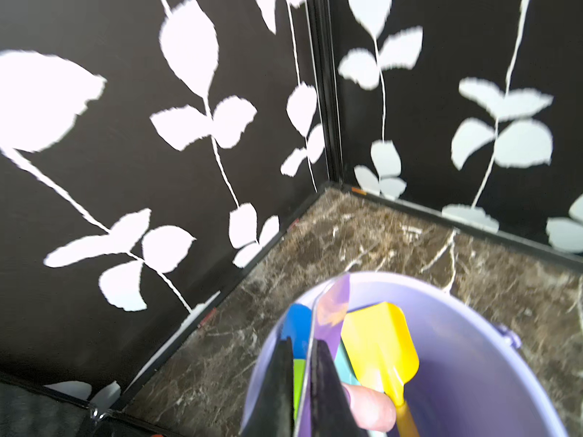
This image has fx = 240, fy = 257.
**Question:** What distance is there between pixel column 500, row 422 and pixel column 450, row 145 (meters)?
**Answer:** 0.414 m or so.

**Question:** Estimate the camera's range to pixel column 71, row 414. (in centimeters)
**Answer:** I'd say 33.4 cm.

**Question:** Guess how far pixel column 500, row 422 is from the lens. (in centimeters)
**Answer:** Roughly 18.8 cm.

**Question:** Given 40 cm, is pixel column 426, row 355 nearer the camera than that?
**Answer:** Yes

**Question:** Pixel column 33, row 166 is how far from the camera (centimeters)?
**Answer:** Looks like 26.6 cm.

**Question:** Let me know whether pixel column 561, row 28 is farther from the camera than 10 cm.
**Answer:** Yes

